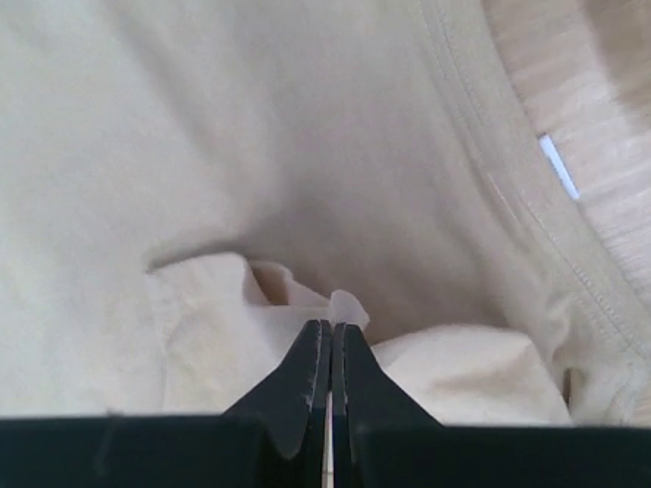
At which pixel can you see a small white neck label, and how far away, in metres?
(559,164), 0.235 metres

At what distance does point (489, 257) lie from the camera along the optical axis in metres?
0.251

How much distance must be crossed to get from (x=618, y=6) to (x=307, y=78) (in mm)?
123

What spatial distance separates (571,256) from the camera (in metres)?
0.245

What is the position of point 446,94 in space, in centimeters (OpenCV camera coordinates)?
(5.0, -6.1, 23.5)

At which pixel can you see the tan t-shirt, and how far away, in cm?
(167, 92), 25.4 cm

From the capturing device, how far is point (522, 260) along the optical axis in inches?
9.81

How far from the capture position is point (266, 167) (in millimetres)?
256

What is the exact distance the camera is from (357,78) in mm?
239

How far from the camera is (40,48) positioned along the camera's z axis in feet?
0.846

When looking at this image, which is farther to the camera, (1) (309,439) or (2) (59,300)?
(2) (59,300)

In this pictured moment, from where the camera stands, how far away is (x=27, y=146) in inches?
10.73

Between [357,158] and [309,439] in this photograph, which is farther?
[357,158]

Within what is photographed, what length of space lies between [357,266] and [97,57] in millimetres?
147

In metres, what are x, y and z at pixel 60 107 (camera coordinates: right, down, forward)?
(-0.120, -0.062, 0.264)

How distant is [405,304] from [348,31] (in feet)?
0.397

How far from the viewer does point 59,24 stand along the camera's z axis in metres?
0.253

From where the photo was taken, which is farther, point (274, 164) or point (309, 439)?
point (274, 164)

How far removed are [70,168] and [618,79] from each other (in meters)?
0.241
